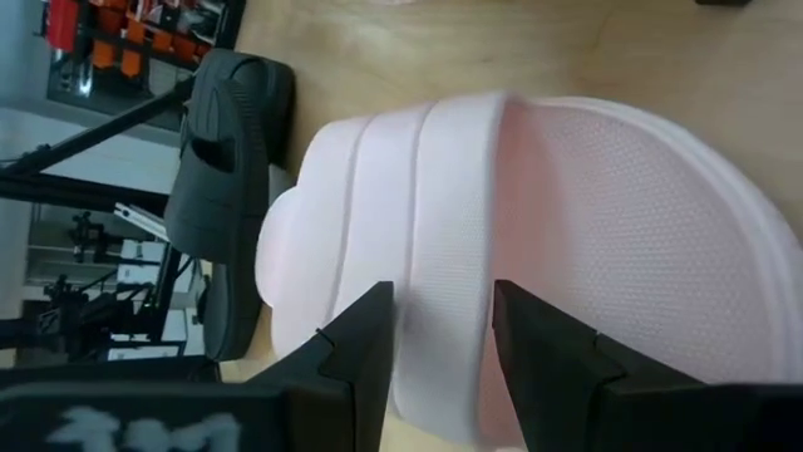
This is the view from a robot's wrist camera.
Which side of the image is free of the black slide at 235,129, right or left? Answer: right
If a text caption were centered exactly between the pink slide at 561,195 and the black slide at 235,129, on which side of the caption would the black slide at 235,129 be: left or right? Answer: left
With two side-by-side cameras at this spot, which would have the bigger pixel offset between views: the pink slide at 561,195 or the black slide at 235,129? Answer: the pink slide
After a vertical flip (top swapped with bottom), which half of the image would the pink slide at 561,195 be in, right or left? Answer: right
